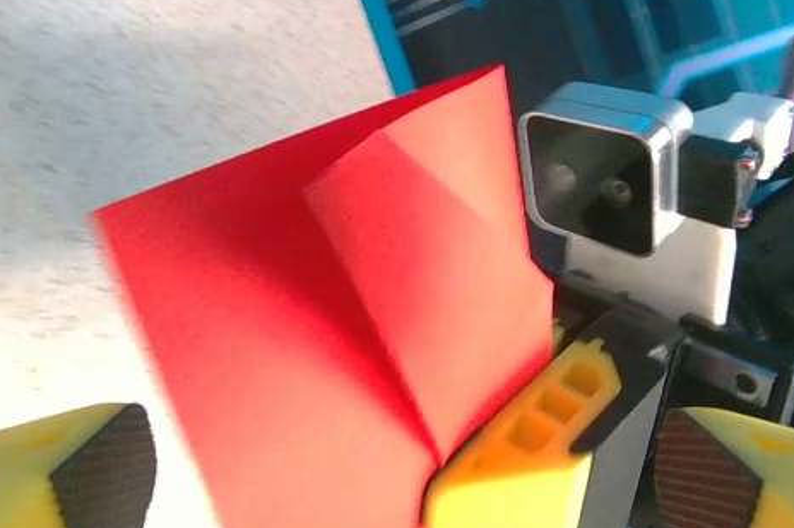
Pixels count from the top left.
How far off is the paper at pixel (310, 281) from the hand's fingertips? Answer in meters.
0.04 m away.
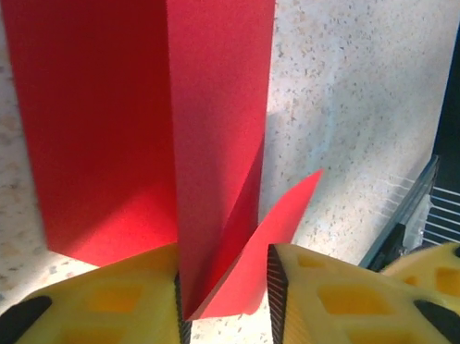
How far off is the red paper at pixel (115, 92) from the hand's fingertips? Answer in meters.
0.05 m away.
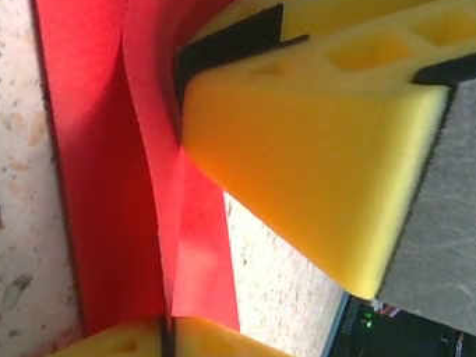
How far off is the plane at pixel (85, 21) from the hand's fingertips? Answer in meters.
0.06 m away.
